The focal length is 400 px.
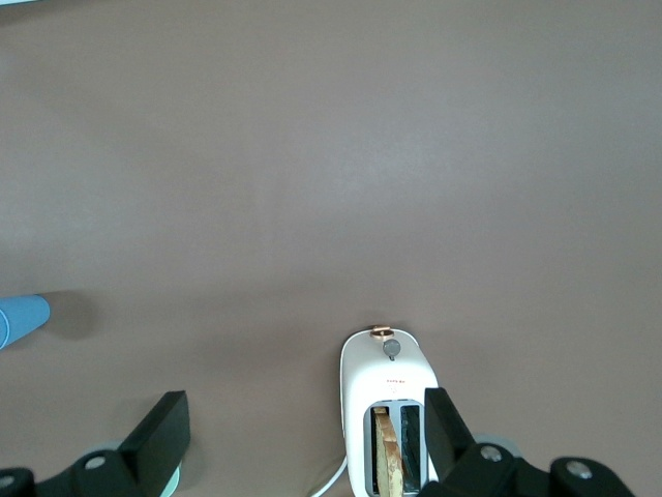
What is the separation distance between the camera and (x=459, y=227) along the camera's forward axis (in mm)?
675

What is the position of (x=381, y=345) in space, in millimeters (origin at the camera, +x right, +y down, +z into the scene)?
(72, 145, 611)

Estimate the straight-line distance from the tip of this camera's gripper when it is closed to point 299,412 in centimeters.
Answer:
59.9

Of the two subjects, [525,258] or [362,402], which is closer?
[362,402]

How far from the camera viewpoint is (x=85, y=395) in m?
0.713

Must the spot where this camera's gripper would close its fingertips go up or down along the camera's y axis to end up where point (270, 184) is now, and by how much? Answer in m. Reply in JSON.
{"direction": "up", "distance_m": 0.169}

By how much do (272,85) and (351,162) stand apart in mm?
179

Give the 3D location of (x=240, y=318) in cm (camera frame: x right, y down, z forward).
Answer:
(-16.2, 11.9, 69.6)

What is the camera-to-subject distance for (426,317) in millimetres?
692

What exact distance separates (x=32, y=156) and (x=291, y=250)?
46.2 cm

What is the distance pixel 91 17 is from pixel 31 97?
0.166m

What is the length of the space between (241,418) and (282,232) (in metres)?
0.344

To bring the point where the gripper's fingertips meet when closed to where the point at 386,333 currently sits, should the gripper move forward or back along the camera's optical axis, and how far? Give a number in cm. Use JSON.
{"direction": "forward", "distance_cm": 49.5}

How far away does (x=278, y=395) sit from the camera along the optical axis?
0.711 m

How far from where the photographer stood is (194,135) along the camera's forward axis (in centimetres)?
66.2

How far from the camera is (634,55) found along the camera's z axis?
2.105ft

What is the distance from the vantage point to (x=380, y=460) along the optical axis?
51.5 centimetres

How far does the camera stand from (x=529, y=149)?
0.660 m

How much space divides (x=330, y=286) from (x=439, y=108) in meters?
0.346

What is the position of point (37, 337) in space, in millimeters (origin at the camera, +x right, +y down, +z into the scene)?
(-524, 154, 702)

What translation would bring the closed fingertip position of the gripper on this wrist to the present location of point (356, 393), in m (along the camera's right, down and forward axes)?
(0.042, 0.137, 0.382)

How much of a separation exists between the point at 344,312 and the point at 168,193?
1.187 feet

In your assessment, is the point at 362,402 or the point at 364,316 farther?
the point at 364,316

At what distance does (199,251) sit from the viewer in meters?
0.683
